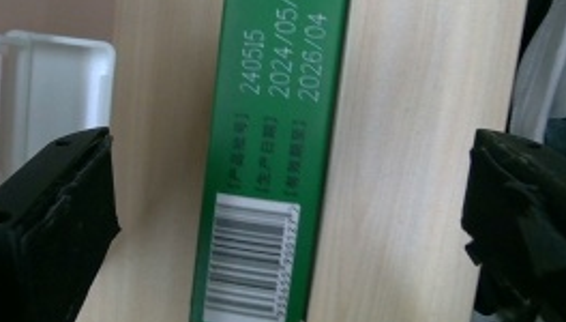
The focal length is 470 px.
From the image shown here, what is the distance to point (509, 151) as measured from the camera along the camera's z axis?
8.6 cm

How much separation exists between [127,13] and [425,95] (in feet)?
0.53

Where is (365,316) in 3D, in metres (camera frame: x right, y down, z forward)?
(0.044, 0.084, 0.261)

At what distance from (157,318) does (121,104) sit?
0.394 feet

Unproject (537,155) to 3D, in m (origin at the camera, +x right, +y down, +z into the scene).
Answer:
(0.044, -0.001, 0.083)

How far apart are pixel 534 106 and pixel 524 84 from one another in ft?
0.06

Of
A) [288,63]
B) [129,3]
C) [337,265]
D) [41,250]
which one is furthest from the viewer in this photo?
[337,265]

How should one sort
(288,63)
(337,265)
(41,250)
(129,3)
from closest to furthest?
(41,250) → (288,63) → (129,3) → (337,265)

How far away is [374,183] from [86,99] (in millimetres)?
158

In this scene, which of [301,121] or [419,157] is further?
[419,157]

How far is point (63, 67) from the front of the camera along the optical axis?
0.13 meters

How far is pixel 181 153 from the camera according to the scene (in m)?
0.25

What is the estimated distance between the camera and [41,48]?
0.13 meters

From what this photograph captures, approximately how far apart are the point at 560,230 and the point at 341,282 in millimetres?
192

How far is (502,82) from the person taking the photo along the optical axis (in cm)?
24.4

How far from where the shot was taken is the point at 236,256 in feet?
0.36

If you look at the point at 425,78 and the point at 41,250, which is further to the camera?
the point at 425,78

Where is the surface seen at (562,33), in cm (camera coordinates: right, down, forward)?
(16.8, -7.7, 28.6)

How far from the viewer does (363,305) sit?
0.26m

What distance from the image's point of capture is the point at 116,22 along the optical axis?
0.23m

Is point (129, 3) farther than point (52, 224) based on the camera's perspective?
Yes

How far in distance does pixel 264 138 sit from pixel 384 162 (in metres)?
0.15

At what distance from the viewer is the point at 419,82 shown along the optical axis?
0.798ft
